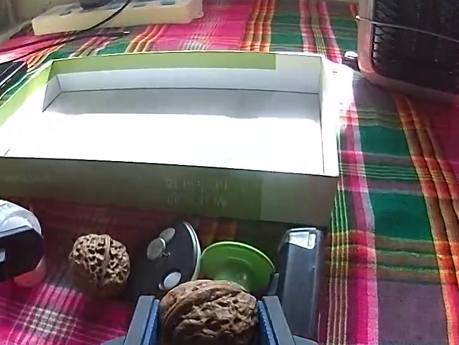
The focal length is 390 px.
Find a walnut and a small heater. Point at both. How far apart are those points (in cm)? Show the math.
Walnut: at (208, 318), depth ≈ 10.5 cm
Small heater: at (427, 0), depth ≈ 23.0 cm
Offset across the image ≈ 25.4 cm
Depth offset = 23.0 - 10.5 = 12.5 cm
Straight-line distance = √(offset across the image² + depth offset²) = √(25.4² + 12.5²) = 28.3 cm
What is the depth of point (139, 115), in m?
0.296
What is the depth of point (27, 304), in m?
0.184
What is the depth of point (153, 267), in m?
0.177
